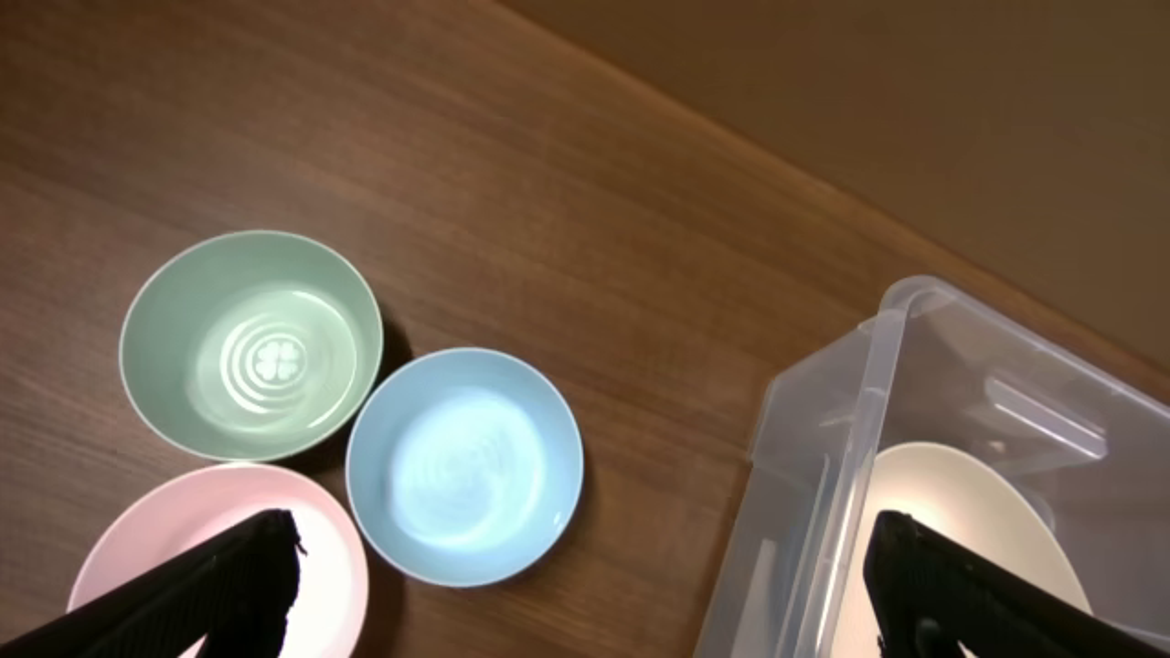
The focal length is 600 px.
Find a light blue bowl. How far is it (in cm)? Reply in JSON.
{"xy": [465, 465], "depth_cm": 34.7}
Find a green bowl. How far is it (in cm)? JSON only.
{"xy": [251, 342], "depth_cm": 33.8}
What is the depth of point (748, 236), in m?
0.45
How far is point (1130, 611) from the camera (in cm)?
36.9
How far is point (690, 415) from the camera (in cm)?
39.4
